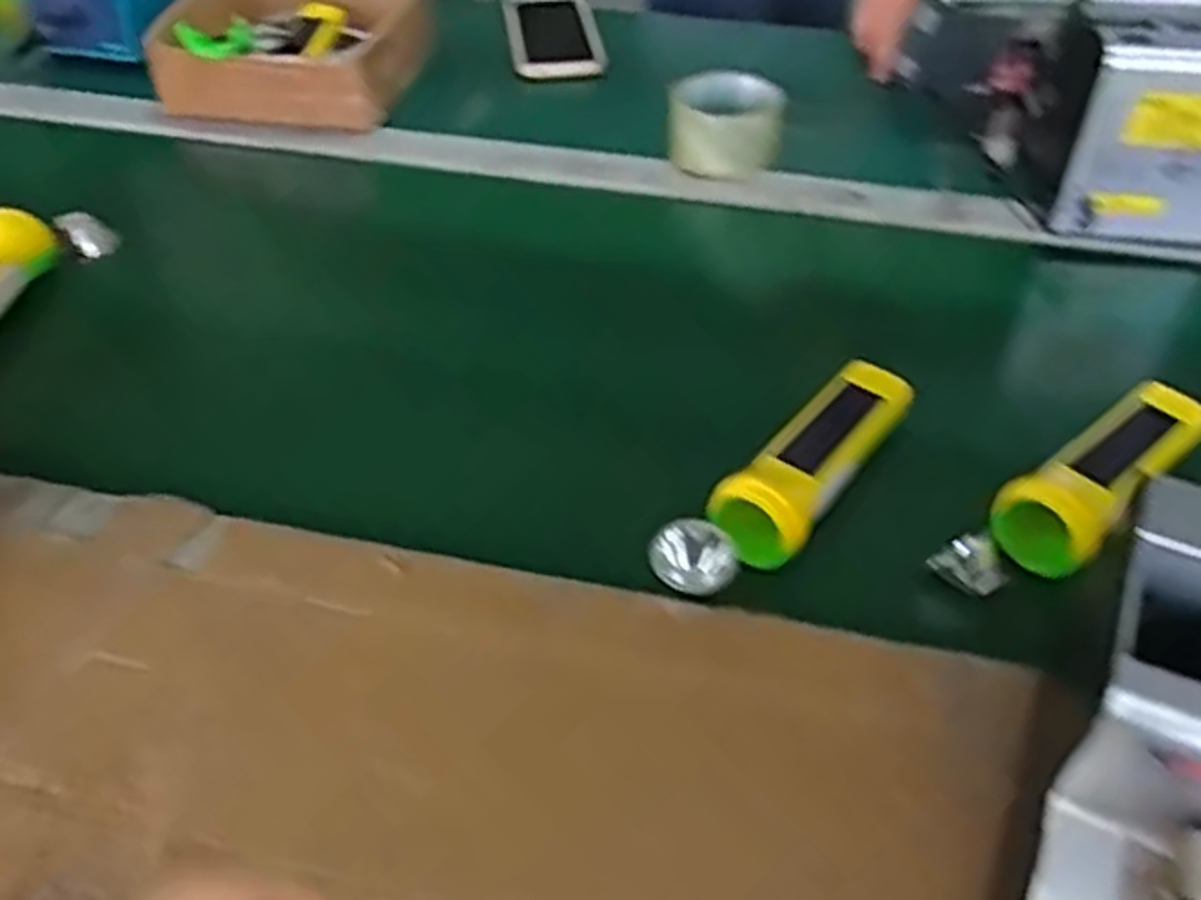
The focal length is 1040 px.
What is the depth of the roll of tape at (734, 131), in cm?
89.1
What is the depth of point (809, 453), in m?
0.59
